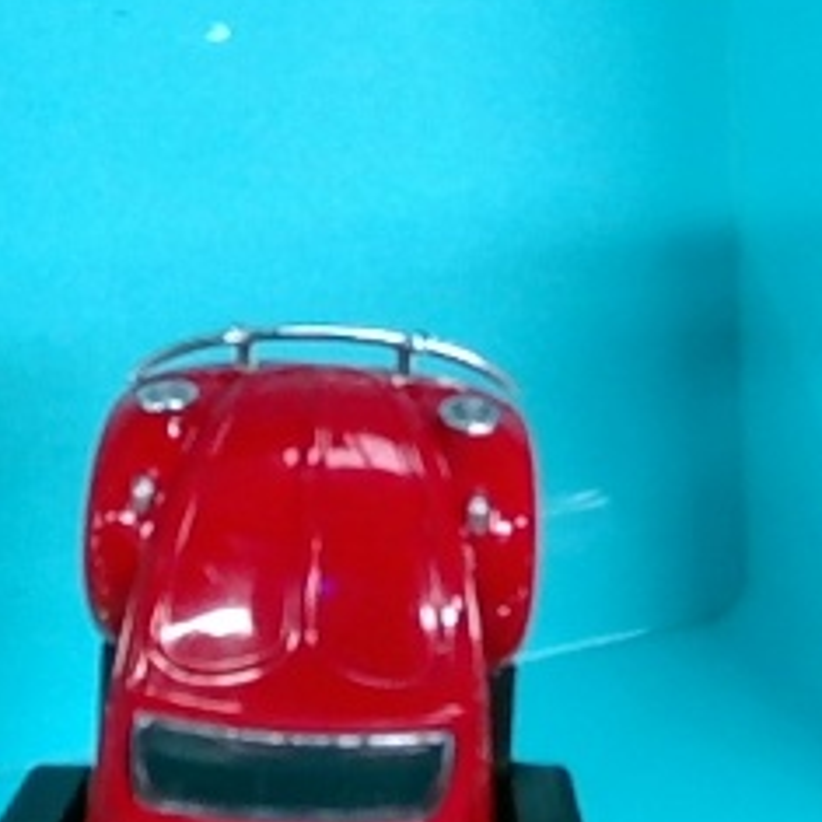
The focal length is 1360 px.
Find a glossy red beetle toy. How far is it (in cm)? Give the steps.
Location: (309, 550)
Opposite edges: (98, 749), (496, 766)
Apparent span = √((496 - 98)² + (766 - 749)²) = 398 px
Physical span ≈ 3.7 cm
Distance from the camera = focal length · physical span / apparent span = 1360 · 3.7 / 398 = 12.6 cm
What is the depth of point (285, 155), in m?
0.28
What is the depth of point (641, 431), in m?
0.31
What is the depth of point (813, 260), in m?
0.27
